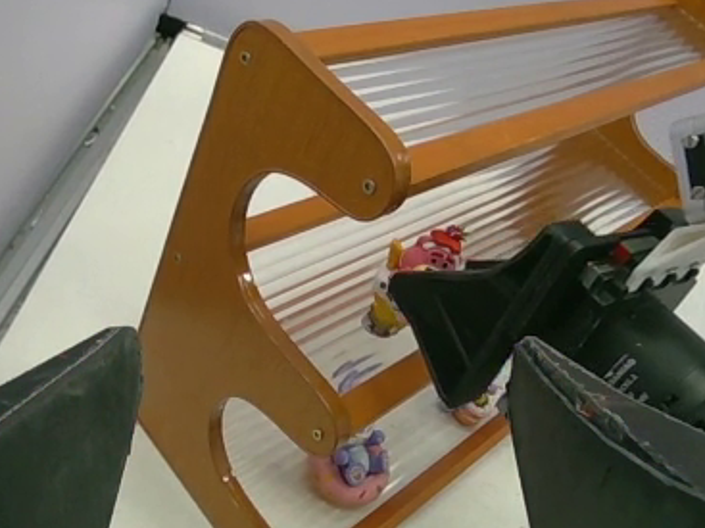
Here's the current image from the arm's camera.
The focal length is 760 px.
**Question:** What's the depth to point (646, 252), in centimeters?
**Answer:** 30.5 centimeters

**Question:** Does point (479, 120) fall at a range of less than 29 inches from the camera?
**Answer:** Yes

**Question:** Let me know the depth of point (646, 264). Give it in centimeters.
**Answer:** 29.5 centimeters

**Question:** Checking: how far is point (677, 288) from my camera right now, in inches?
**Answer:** 12.9 inches

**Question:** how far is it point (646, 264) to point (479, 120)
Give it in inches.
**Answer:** 4.6 inches

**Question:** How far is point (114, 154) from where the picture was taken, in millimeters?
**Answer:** 684 millimeters

